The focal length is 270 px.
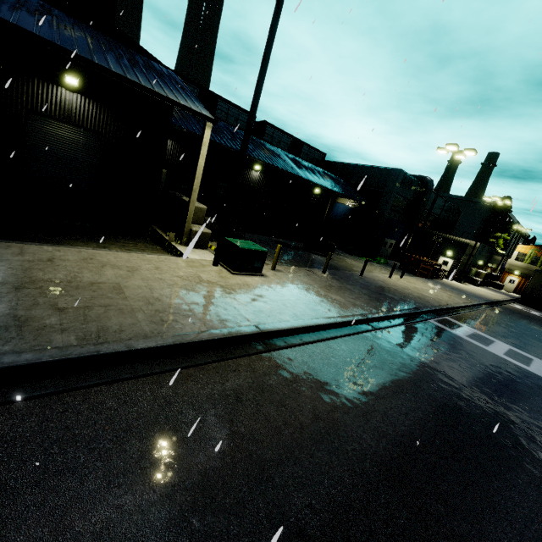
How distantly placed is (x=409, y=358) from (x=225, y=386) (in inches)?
237

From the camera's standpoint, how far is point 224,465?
135 inches

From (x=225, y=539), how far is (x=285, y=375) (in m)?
3.01

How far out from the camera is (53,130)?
43.3ft

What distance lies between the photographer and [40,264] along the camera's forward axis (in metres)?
6.50

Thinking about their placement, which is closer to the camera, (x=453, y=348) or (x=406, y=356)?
(x=406, y=356)

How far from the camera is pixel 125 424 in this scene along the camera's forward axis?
3562 millimetres

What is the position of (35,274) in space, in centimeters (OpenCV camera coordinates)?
(-521, 8, 598)

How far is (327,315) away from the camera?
8836 mm

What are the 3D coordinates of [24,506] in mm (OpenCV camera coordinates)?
(-2289, 2187, 2521)

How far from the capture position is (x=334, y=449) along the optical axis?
163 inches

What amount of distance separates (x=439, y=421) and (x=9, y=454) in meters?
6.93

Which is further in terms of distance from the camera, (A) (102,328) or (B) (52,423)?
(A) (102,328)

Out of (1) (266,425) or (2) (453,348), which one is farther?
(2) (453,348)

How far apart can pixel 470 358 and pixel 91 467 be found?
1127cm

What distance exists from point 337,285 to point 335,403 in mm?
8380

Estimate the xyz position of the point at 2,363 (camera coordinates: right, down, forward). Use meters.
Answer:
(-3.53, 1.22, 3.56)

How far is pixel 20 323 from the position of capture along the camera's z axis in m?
4.41

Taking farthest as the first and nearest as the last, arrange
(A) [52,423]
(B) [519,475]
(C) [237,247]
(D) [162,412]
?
(C) [237,247] > (B) [519,475] > (D) [162,412] > (A) [52,423]

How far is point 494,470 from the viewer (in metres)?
4.71

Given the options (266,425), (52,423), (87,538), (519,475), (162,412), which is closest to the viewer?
(87,538)

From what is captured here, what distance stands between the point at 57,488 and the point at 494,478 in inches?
248

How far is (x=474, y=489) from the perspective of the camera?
13.7ft
